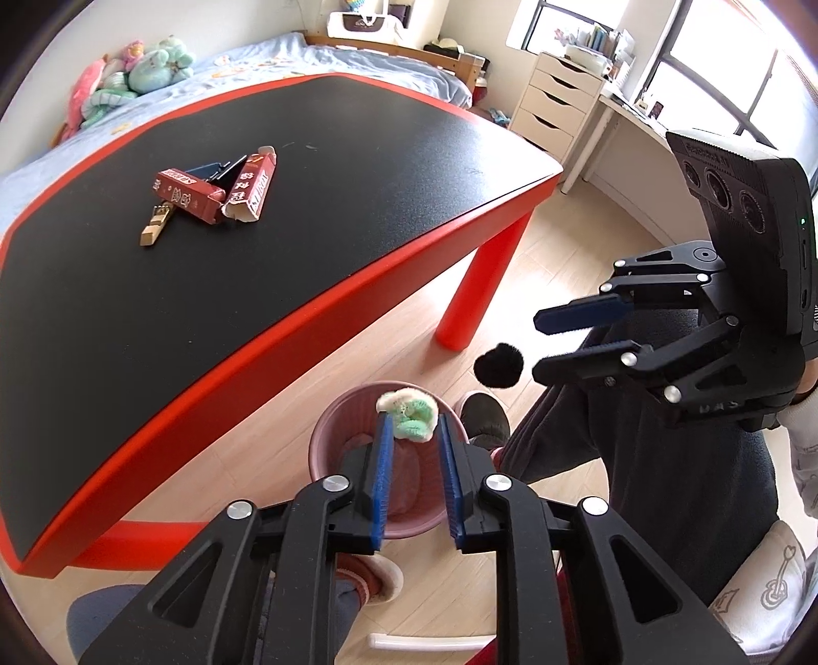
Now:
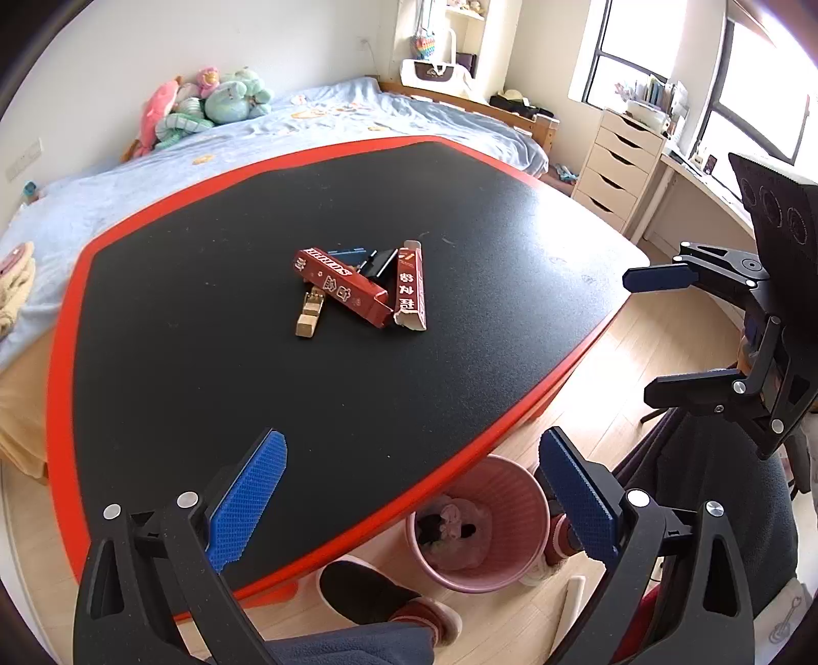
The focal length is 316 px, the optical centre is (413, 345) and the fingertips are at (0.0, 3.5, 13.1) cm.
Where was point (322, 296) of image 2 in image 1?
[169, 208]
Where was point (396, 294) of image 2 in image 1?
[232, 191]
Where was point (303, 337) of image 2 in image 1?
[146, 246]
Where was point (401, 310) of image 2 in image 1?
[230, 202]
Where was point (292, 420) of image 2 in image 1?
[111, 326]
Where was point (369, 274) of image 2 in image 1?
[212, 179]
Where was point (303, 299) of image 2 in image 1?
[153, 213]
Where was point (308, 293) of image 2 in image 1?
[157, 208]
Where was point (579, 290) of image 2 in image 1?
[458, 179]
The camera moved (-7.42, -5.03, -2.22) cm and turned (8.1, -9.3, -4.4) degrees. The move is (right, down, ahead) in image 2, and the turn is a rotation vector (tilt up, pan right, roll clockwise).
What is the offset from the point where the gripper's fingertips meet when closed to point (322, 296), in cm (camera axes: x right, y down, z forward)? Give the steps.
In image 1: (169, 208)
Lens distortion: too large to triangulate
Estimated depth ≈ 22.0 cm
Right of the camera ≈ -6.6 cm
Down from the camera ≈ -3.5 cm
Offset = (right, down, depth) − fingertips = (-6.6, -3.5, 22.0) − (0.0, 3.5, 13.1) = (-6.6, -7.0, 8.9) cm
Between the fingers? no
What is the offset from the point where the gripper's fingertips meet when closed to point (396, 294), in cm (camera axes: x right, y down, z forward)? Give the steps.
In image 1: (232, 191)
Lens distortion: too large to triangulate
Estimated depth ≈ 22.2 cm
Right of the camera = (x − centre x) × depth ÷ focal length = (396 − 413) × 22.2 ÷ 316 = -1.2 cm
Down from the camera = (y − centre y) × depth ÷ focal length = (294 − 345) × 22.2 ÷ 316 = -3.6 cm
Offset = (right, down, depth) − fingertips = (-1.2, -3.6, 22.2) − (0.0, 3.5, 13.1) = (-1.2, -7.1, 9.1) cm
Between the fingers? no
